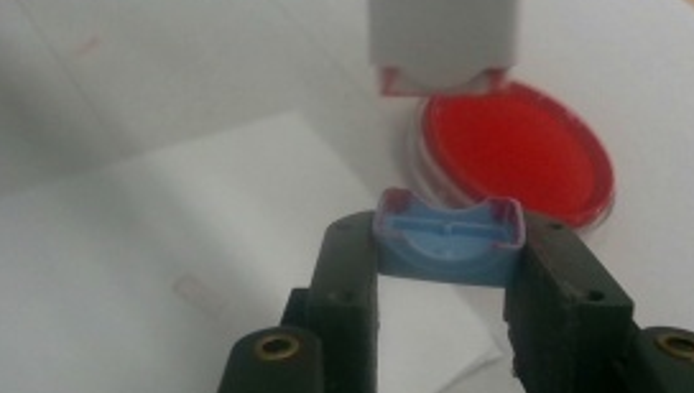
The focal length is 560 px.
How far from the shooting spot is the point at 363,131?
0.672ft

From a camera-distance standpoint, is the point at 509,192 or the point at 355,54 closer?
the point at 509,192

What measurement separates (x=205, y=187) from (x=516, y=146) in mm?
109

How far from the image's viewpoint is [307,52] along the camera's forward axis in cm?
22.7

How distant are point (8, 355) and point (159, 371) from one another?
3.2 cm

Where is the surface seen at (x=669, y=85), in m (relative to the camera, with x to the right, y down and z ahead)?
(0.174, -0.060, 0.288)

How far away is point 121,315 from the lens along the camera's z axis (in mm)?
140

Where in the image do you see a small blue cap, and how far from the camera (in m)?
(447, 238), 0.083 m

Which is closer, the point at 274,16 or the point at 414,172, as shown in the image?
the point at 414,172

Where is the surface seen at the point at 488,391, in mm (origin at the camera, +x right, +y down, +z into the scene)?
(39, 54, 148)

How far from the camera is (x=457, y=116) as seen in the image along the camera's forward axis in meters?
0.202

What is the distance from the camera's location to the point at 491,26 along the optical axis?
0.086 metres

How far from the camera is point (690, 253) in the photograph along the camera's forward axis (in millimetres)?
205

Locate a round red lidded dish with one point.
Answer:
[516, 156]

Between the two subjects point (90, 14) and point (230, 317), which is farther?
point (90, 14)

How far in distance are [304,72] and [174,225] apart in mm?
87

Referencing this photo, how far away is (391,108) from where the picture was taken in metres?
0.218

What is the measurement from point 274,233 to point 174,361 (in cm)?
4.7

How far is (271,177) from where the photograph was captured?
180mm
